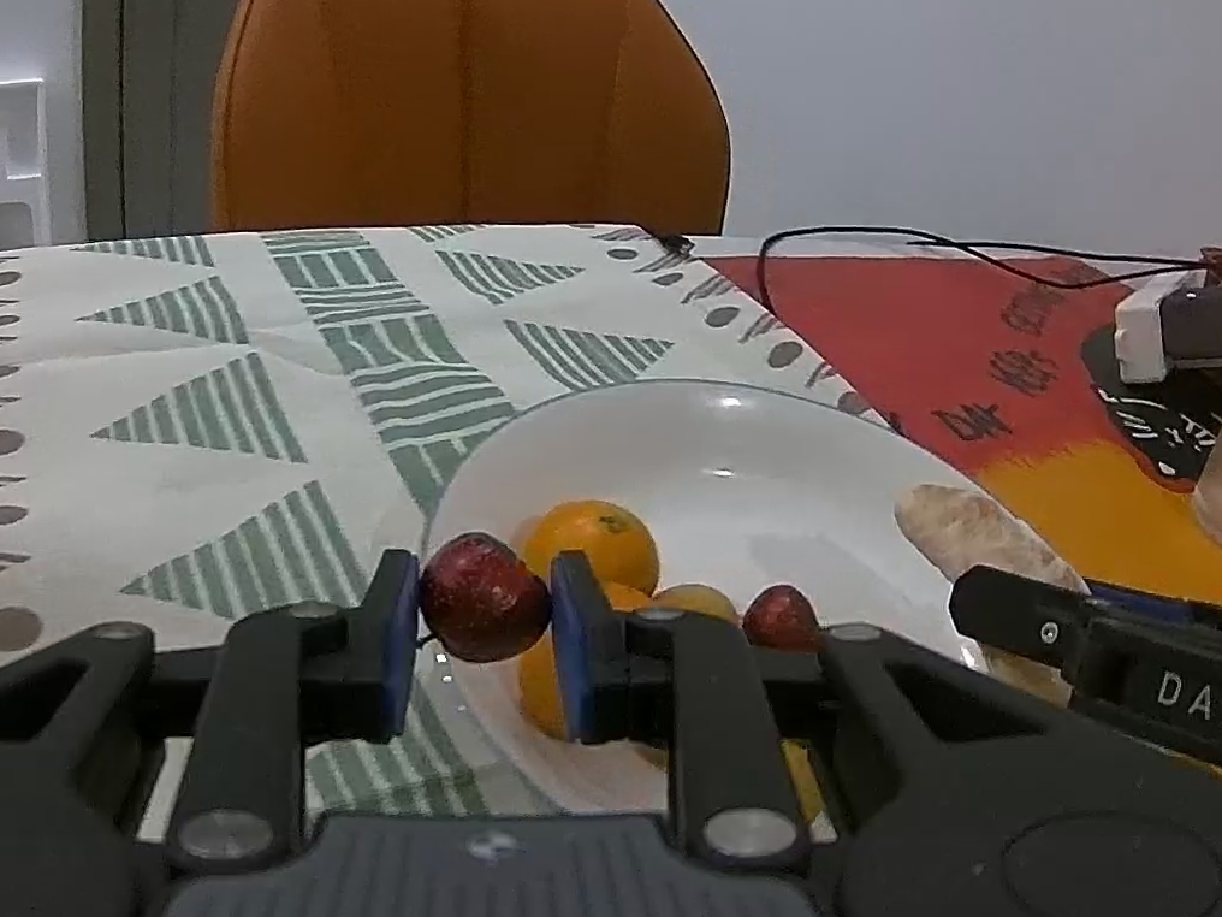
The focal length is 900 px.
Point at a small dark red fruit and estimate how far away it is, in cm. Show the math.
Position in the image: (481, 601)
Edge pixels: (434, 554), (527, 648)
Size in the image = √((527 - 434)² + (648 - 554)²) = 132 px
Real size ≈ 2.1 cm
Distance from the camera = focal length × real size / size in the image = 900 × 2.1 / 132 = 14.3 cm
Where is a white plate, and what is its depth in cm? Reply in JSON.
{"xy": [754, 487], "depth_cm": 30.7}
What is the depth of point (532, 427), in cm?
28.5
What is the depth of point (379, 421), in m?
0.337
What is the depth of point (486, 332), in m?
0.407
